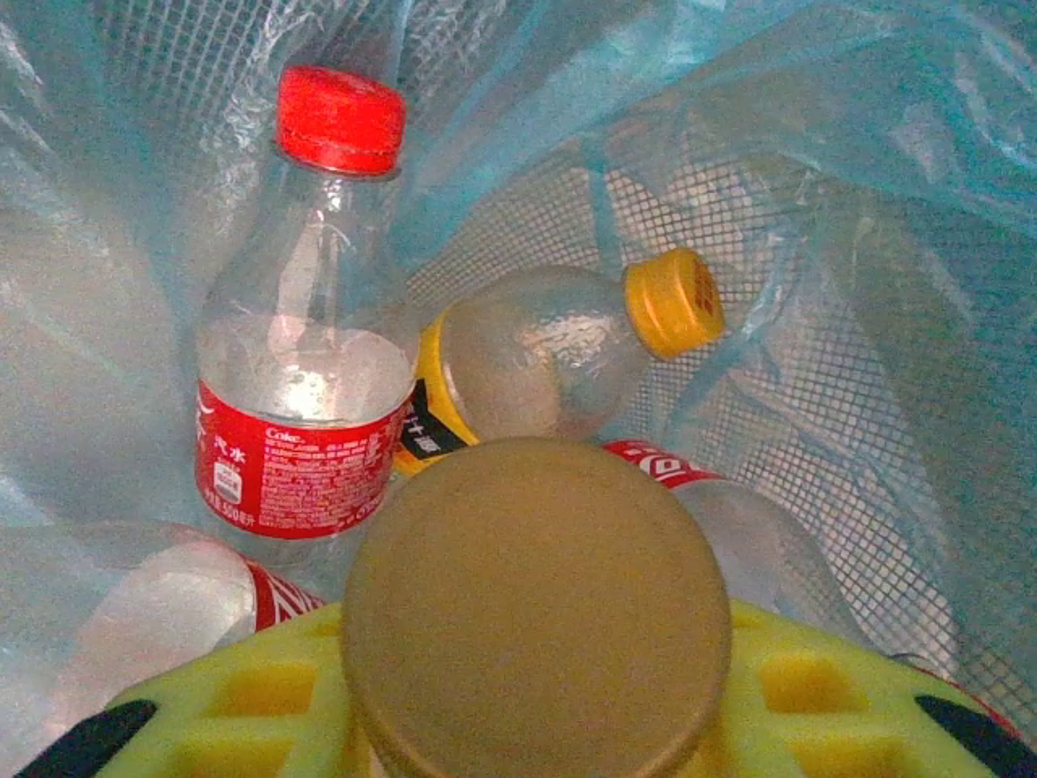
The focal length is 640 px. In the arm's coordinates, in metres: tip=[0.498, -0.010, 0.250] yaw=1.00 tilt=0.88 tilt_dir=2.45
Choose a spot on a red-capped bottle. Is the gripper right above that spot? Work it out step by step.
Red-capped bottle: at (300, 391)
Going straight down, the gripper lands at: (530, 631)
Error right in the picture ≈ -0.052 m
Error up in the picture ≈ 0.064 m
Picture right, in the arm's axes = (cos(yaw), sin(yaw)) = (cos(1.00), sin(1.00)) = (0.540, 0.841)
Picture up, in the arm's axes = (-sin(yaw), cos(yaw)) = (-0.841, 0.540)
Move = error right · picture right + error up · picture up = -0.052 · (0.540, 0.841) + 0.064 · (-0.841, 0.540) = (-0.082, -0.009) m
New position = tip + move = (0.498, -0.010) + (-0.082, -0.009) = (0.416, -0.019) m
Distance to move = √((-0.082)² + (-0.009)²) = 0.082 m
Lined up (within 0.02 m)? 0.082 ≥ 0.02, so no
